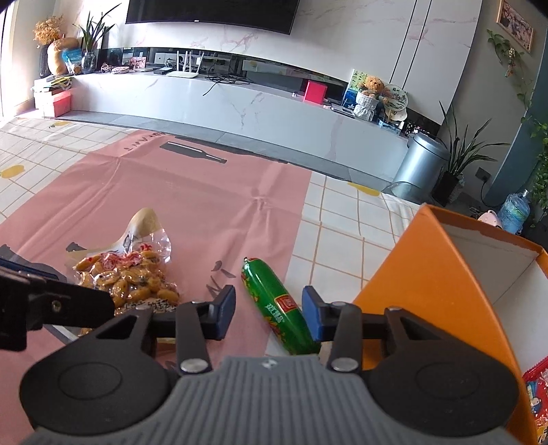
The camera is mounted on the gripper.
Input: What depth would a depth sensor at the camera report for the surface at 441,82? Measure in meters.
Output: Its depth is about 1.22 m.
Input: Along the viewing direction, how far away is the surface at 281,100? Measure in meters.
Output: Close to 1.33 m.
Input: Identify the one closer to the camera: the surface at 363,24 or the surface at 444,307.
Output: That would be the surface at 444,307.
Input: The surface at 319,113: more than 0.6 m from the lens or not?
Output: yep
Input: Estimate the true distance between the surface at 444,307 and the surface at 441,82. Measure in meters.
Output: Best guess: 1.88 m.
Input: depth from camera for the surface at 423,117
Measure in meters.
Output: Looks like 1.41 m.
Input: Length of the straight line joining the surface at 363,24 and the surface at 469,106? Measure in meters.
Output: That's roughly 0.94 m.
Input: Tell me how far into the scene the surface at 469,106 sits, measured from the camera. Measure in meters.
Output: About 1.26 m.
